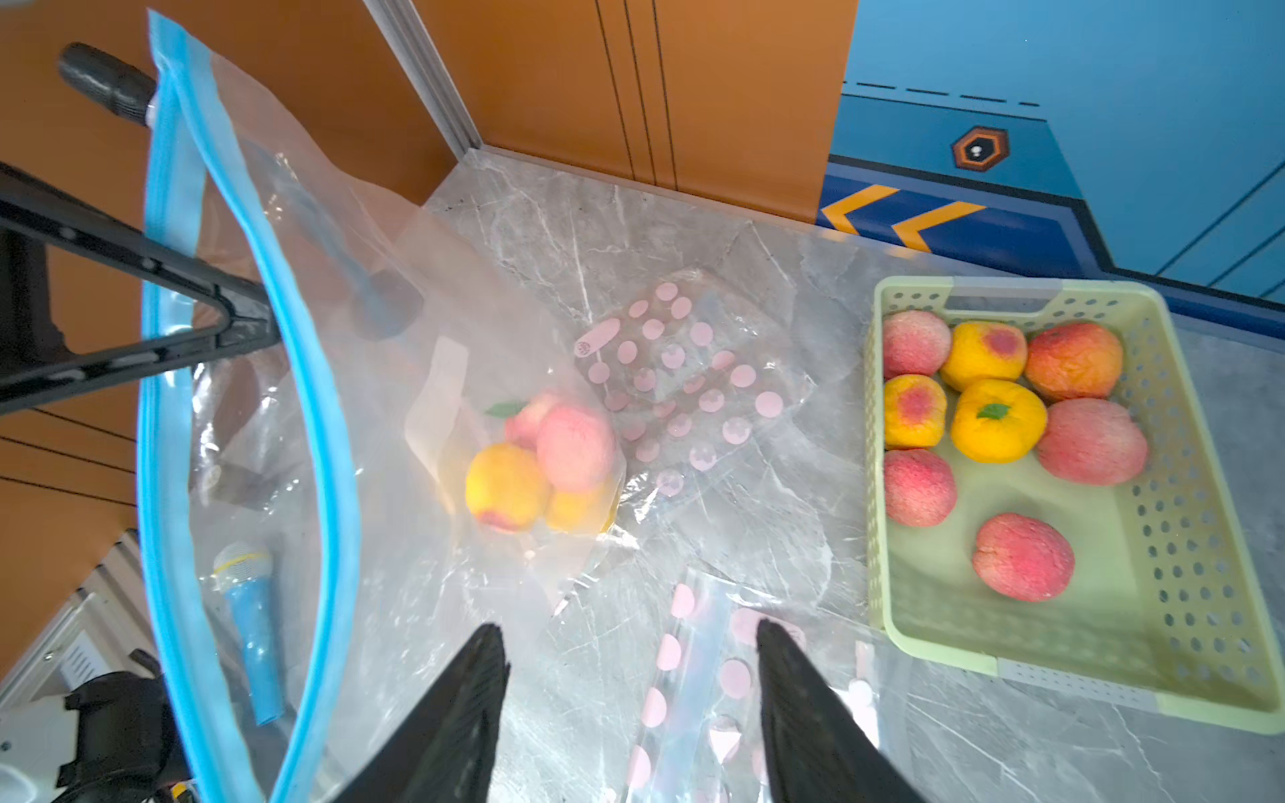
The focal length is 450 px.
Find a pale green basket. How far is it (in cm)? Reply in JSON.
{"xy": [1153, 637], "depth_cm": 33.2}
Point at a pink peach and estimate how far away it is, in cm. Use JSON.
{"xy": [1024, 559], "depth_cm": 32.9}
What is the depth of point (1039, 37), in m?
0.348
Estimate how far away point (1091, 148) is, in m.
0.386
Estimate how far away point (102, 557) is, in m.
0.581
